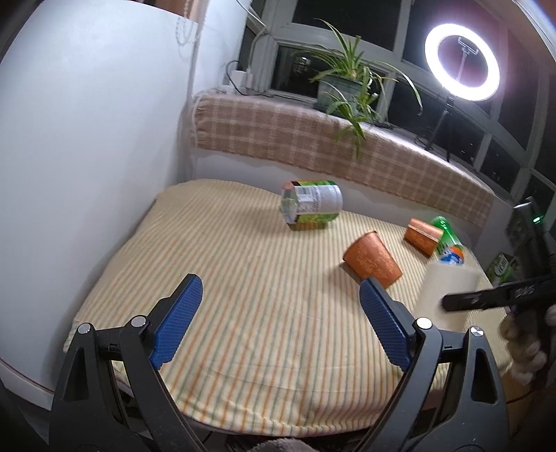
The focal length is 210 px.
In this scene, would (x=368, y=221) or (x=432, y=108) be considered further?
(x=432, y=108)

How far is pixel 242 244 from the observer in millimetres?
337

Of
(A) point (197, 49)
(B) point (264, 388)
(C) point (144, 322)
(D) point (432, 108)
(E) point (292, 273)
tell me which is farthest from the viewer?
(D) point (432, 108)

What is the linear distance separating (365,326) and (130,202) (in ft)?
1.484

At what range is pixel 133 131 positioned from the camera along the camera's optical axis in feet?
0.968

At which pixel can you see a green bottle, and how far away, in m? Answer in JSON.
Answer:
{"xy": [447, 231], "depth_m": 0.422}

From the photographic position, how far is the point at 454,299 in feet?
0.477

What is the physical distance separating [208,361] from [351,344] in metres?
0.171

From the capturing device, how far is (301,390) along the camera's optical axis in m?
0.171

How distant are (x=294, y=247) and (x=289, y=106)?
0.319 metres

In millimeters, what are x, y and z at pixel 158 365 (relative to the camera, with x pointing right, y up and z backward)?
(-44, -53, -55)

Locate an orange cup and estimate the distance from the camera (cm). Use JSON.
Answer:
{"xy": [373, 260], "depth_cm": 29.0}

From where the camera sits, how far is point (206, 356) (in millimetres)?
184

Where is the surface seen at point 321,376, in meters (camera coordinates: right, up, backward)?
(0.048, -0.173, -0.186)

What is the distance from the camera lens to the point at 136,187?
0.352m

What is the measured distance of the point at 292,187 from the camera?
14.79 inches

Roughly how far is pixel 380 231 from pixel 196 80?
0.574m

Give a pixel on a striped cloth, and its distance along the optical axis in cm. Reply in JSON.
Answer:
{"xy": [243, 278], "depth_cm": 28.3}

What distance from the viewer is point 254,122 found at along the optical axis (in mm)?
451

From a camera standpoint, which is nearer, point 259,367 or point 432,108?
point 259,367
